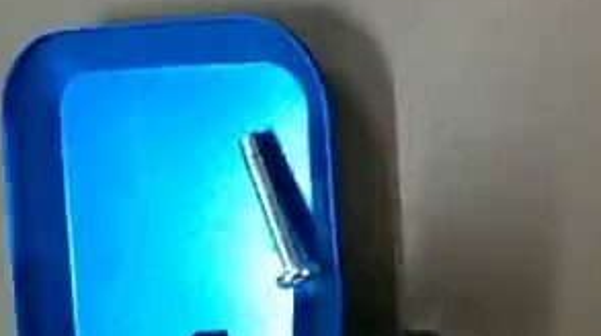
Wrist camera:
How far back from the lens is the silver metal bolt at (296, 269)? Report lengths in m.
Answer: 0.162 m, roughly.
